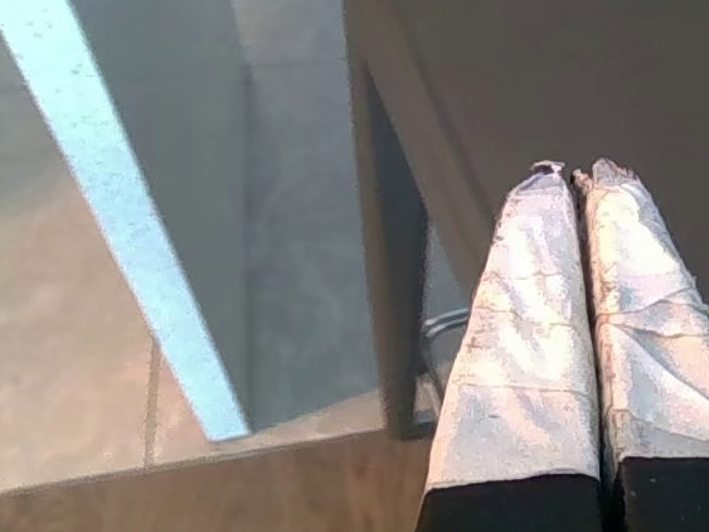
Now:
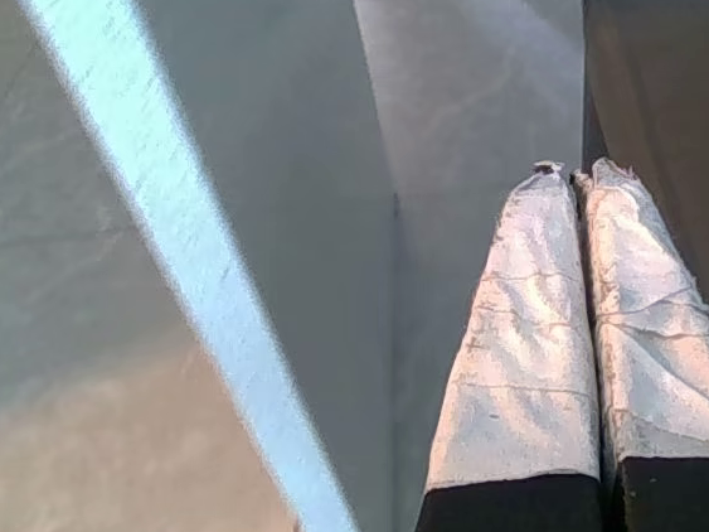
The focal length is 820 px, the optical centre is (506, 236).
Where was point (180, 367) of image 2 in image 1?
[27, 226]
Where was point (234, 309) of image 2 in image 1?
[86, 102]
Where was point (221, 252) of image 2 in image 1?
[70, 40]
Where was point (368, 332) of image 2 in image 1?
[220, 178]
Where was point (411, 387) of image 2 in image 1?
[264, 240]
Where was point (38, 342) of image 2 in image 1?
out of view
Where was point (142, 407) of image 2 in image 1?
out of view
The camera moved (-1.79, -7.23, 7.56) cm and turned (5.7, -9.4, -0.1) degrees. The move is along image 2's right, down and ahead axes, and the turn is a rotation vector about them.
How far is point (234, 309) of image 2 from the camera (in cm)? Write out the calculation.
Match in image 1: (86, 102)
Lens distortion: small
Corrected for the turn = (86, 102) rotated by (-5.7, 9.4, 0.1) degrees = (248, 190)
Disparity in y = 190 − 309 = -119 px
Pixels from centre = 190 − 236 = -46 px
Depth = (focal length × move down − pixels from centre × move ahead) / disparity = (820 × (-7.23) − (-46) × 7.56) / (-119) = (-5928.6 − (-347.76)) / (-119) = -5580.84 / (-119) = 46.9 cm
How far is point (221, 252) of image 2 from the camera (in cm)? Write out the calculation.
Match in image 1: (70, 40)
Lens distortion: small
Corrected for the turn = (70, 40) rotated by (-5.7, 9.4, 0.1) degrees = (236, 134)
Disparity in y = 134 − 252 = -118 px
Pixels from centre = 134 − 236 = -102 px
Depth = (focal length × move down − pixels from centre × move ahead) / disparity = (820 × (-7.23) − (-102) × 7.56) / (-118) = (-5928.6 − (-771.12)) / (-118) = -5157.48 / (-118) = 43.7 cm
